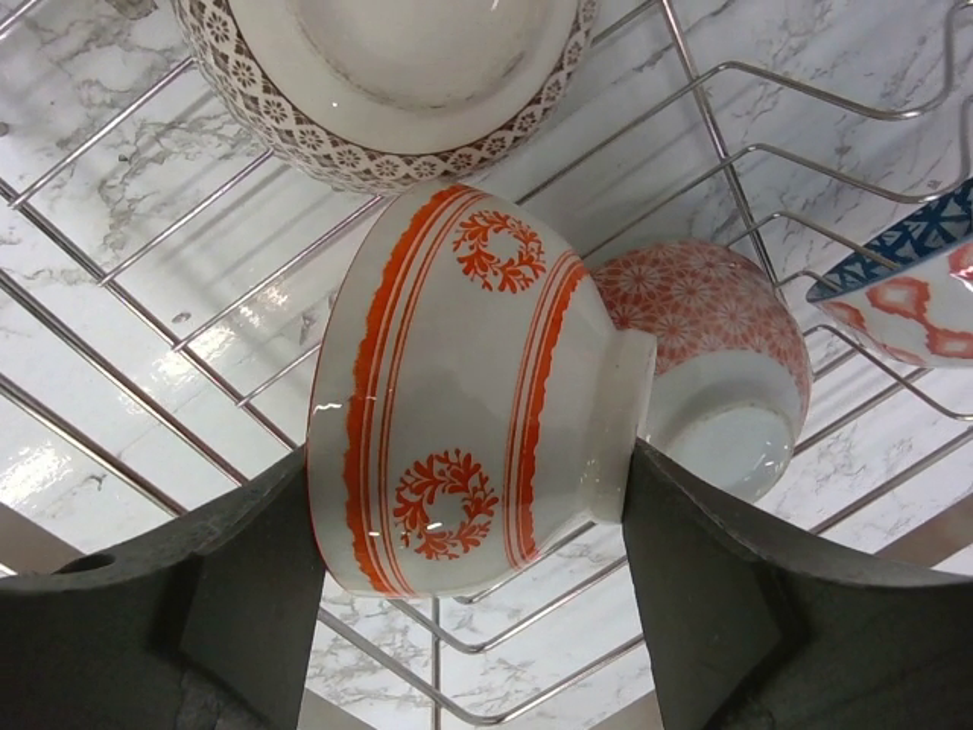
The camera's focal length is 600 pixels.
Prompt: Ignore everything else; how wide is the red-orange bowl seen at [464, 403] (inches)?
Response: approximately 2.6 in

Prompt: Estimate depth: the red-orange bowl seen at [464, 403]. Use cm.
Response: approximately 11.3 cm

